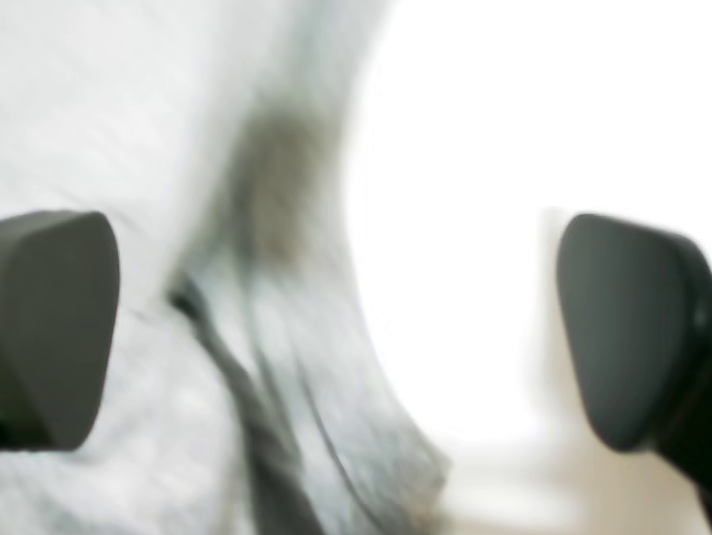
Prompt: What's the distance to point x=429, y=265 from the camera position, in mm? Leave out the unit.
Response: 158

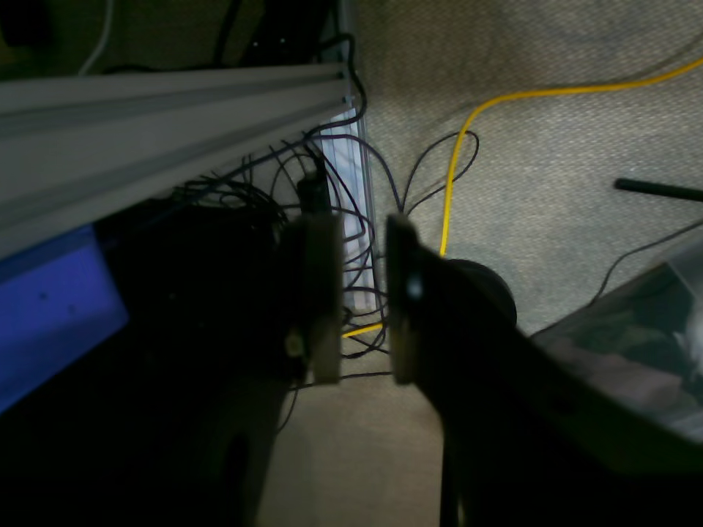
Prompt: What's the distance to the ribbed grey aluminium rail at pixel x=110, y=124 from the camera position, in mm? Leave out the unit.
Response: 196

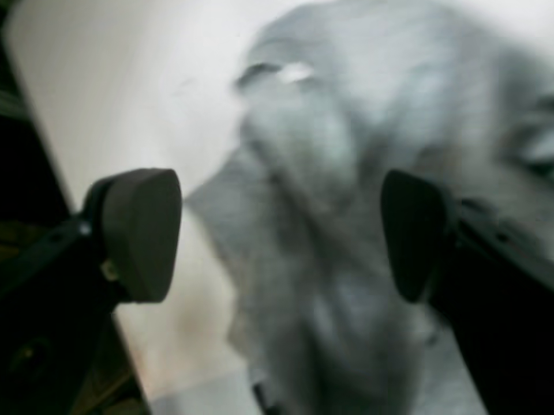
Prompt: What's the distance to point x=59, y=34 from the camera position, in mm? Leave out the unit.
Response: 436

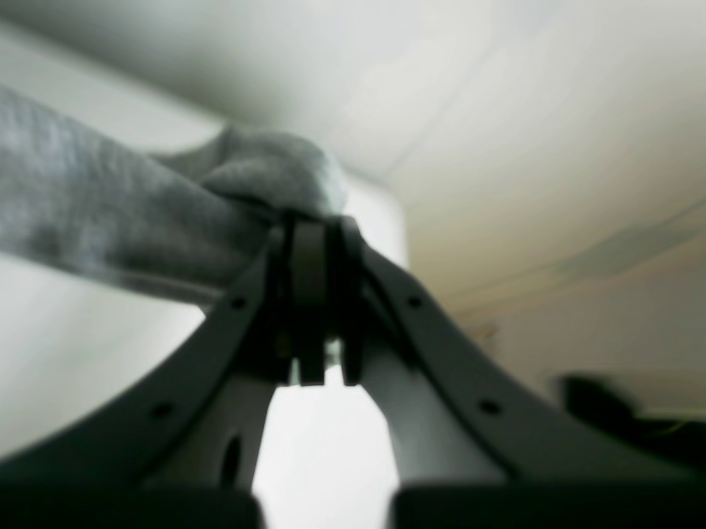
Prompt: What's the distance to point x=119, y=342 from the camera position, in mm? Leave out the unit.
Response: 364

